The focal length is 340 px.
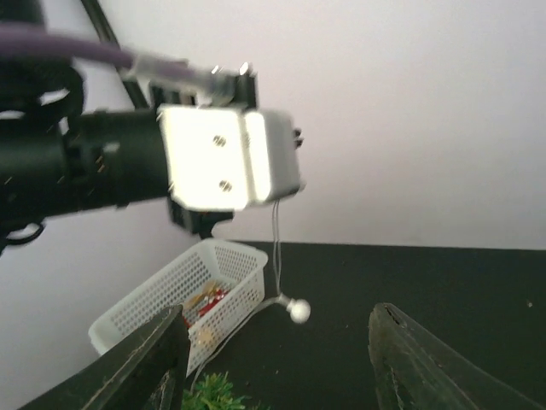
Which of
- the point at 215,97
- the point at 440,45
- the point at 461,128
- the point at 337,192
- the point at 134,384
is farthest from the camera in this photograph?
the point at 337,192

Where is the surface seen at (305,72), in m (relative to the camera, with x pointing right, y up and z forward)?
(0.071, 0.261, 0.649)

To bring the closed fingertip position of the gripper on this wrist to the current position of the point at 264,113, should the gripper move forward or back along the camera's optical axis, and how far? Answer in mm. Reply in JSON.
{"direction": "forward", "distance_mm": 46}

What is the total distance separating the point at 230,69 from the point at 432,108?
1.376 ft

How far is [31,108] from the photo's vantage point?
164 mm

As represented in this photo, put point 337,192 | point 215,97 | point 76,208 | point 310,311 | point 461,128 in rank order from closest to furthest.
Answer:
1. point 215,97
2. point 76,208
3. point 461,128
4. point 310,311
5. point 337,192

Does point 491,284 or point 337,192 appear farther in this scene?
point 337,192

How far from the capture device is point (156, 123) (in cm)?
18.8

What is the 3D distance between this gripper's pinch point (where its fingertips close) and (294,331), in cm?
58.6

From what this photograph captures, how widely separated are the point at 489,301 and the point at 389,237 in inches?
9.64

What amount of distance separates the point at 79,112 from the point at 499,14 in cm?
55.7

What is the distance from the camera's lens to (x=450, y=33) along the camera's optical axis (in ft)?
1.65

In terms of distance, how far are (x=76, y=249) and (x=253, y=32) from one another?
2.062 feet

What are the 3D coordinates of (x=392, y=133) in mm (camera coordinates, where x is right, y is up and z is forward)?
(233, 137, 630)

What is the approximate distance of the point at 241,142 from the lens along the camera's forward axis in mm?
144

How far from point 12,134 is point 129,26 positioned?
797 mm

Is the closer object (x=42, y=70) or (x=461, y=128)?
(x=42, y=70)

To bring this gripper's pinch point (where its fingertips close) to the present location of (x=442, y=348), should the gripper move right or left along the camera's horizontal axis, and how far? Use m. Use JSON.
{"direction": "right", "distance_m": 0.031}

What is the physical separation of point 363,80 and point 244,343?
54.9cm

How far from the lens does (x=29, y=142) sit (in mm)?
159

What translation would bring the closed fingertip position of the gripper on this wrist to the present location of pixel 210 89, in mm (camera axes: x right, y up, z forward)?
(-27, 82, 43)

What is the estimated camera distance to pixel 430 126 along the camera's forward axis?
1.933 feet

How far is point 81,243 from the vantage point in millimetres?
794

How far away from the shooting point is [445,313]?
561 mm

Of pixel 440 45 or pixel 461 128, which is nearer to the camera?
pixel 440 45

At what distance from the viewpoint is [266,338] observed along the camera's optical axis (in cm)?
65.0

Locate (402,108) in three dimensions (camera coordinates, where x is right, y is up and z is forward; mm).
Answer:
(238, 176, 596)
